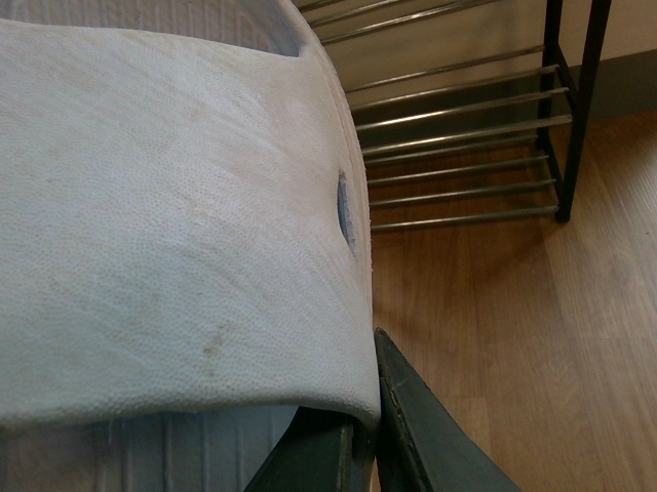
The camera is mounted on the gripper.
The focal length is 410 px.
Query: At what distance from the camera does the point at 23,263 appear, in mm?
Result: 56 mm
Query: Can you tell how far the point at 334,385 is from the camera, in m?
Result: 0.066 m
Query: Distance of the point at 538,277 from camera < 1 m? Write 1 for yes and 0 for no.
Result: 1
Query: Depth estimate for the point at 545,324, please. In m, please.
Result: 0.517 m
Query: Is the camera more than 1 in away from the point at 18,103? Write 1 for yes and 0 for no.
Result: 1
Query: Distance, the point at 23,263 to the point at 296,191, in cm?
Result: 4.2 cm
